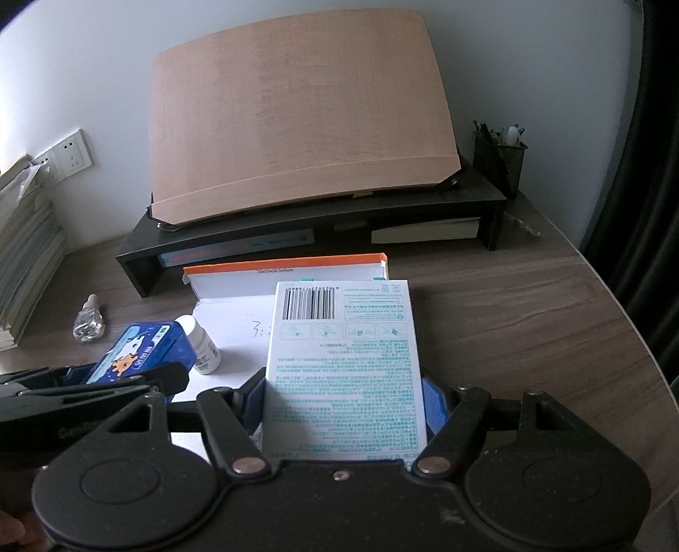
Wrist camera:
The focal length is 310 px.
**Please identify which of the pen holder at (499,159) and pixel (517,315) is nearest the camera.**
I'd say pixel (517,315).

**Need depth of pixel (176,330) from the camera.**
I'd estimate 18.7cm.

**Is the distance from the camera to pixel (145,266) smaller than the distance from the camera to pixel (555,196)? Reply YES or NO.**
YES

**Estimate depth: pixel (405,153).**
The camera is 35.0cm from pixel (405,153).

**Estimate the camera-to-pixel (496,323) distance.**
Looks like 30.6cm.

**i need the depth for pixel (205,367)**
Roughly 28.3cm.

